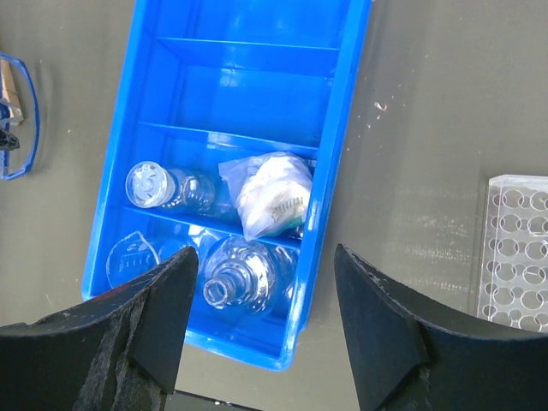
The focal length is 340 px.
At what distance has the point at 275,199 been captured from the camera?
289 millimetres

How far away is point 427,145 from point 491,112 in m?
0.06

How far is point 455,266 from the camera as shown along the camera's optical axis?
29.7 centimetres

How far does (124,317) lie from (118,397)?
0.02 metres

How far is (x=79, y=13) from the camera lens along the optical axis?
423 millimetres

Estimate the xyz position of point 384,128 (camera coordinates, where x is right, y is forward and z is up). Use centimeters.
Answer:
(10.5, 31.8, 7.6)

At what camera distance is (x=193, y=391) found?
36.3 centimetres

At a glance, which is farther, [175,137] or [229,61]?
[175,137]

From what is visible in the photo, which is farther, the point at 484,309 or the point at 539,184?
the point at 484,309

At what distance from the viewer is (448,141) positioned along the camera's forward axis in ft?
0.99

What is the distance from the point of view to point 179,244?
367 millimetres

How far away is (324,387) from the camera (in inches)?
12.79

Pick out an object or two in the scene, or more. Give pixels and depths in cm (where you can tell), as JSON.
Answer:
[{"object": "clear tube rack", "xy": [517, 248]}, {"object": "blue bin", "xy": [248, 94], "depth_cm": 35.3}]

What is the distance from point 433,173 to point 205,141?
225mm

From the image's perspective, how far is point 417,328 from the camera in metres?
0.07

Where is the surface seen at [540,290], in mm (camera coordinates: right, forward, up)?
(224, 279, -69)

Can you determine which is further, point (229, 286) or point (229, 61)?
point (229, 61)

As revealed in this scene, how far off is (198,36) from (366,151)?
0.742 ft
